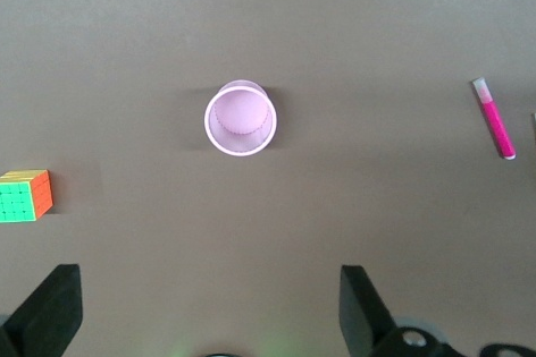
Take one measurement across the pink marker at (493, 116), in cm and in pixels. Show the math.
Real size ≈ 13.0 cm
Edges: (478, 79), (511, 159)
Apparent size = √((511 − 478)² + (159 − 79)²) = 87 px
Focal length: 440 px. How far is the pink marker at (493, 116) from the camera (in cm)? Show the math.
Distance from the camera = focal length × real size / apparent size = 440 × 13.0 / 87 = 65.7 cm
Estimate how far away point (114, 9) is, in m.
0.622
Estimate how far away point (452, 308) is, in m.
0.709
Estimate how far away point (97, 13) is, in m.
0.623
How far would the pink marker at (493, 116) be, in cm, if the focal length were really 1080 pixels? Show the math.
Distance from the camera = focal length × real size / apparent size = 1080 × 13.0 / 87 = 161.4 cm
